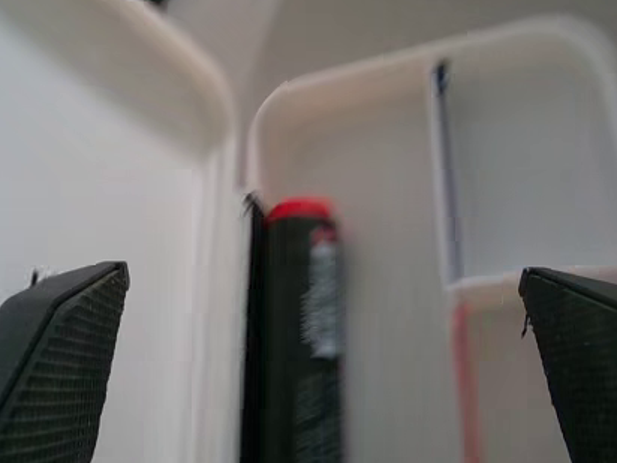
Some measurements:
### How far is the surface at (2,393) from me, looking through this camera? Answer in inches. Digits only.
2.3

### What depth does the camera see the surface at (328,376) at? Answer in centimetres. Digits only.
13.5

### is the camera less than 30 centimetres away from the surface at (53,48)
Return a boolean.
true

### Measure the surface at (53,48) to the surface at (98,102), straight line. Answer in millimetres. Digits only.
16

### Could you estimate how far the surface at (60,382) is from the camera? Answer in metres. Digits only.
0.070

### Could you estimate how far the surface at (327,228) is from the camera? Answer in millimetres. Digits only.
151

